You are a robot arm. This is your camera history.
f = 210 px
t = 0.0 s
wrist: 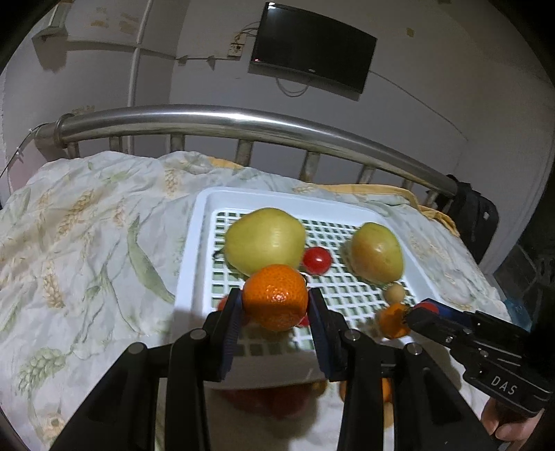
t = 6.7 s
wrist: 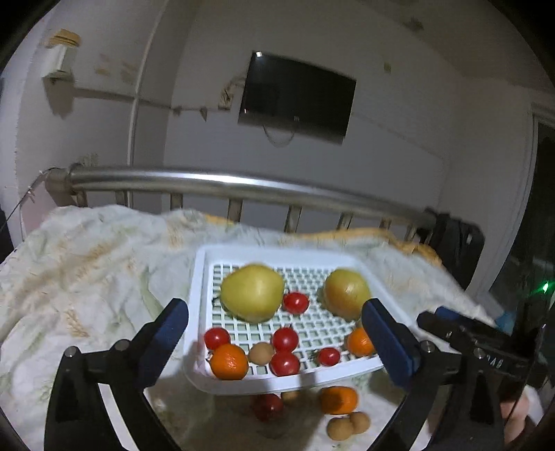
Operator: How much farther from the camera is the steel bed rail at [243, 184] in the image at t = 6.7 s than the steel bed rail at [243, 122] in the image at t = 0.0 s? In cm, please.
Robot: 9.7
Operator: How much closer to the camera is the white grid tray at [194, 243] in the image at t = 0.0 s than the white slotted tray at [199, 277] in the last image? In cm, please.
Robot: 7.3
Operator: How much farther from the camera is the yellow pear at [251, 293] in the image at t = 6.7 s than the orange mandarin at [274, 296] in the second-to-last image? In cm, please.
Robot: 12.9
